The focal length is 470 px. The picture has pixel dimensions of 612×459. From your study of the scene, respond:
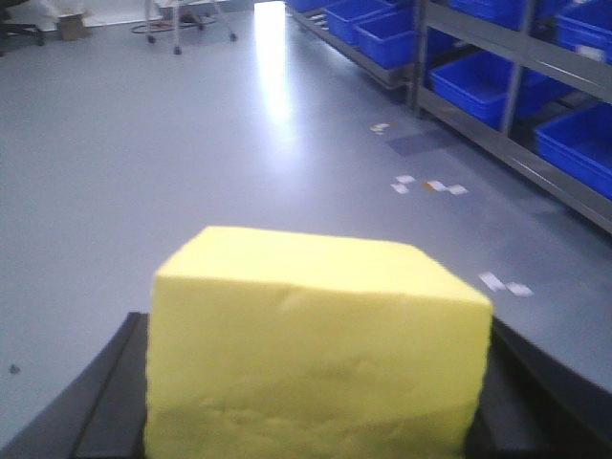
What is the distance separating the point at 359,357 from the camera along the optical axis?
3.20 inches

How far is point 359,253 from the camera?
98 mm

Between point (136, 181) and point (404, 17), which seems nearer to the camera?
point (136, 181)

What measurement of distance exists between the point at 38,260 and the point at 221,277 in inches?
74.79

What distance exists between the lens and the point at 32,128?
2.619 m

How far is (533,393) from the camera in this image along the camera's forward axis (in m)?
0.088

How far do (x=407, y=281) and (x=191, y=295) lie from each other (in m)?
0.038

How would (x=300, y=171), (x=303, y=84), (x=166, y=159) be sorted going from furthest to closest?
(x=303, y=84) > (x=166, y=159) > (x=300, y=171)

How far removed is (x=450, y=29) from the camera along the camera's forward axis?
207.6 centimetres

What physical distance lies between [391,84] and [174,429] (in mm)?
2572

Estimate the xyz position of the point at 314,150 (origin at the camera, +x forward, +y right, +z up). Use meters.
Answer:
(2.284, 0.040, 0.304)

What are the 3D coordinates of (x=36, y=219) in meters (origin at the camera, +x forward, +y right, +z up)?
(1.925, -1.086, -0.025)

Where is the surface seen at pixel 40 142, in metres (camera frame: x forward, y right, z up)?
(2.476, -1.377, 0.366)

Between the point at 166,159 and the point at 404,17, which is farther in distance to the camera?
the point at 404,17

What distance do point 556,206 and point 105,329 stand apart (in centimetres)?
163.8

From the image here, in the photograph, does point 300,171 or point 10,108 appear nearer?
point 300,171

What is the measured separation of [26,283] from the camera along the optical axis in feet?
5.327

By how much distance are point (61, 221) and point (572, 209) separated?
197.2cm

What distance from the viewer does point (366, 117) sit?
253.6 cm

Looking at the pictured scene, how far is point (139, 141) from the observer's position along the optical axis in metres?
2.453

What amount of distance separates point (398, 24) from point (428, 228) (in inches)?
58.50

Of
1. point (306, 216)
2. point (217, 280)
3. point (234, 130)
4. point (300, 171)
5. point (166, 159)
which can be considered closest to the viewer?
point (217, 280)

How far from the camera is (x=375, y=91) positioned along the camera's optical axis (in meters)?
2.815
